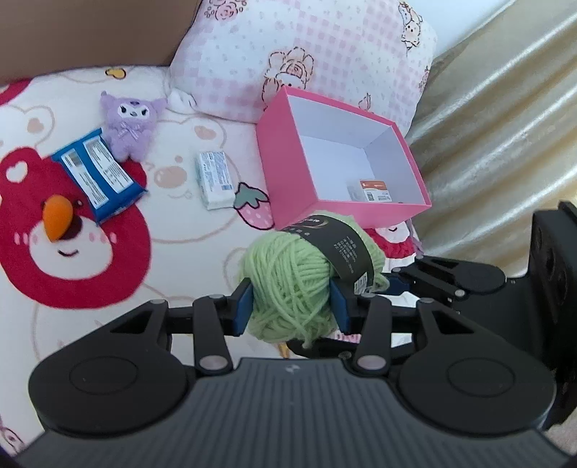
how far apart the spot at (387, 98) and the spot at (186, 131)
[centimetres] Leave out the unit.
46.3
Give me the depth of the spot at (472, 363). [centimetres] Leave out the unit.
5.1
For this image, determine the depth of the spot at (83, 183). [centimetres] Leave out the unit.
25.0
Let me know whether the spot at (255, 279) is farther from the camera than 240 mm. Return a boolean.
False
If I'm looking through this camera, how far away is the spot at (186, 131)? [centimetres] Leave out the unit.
38.5
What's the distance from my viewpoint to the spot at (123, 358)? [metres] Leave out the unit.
0.054
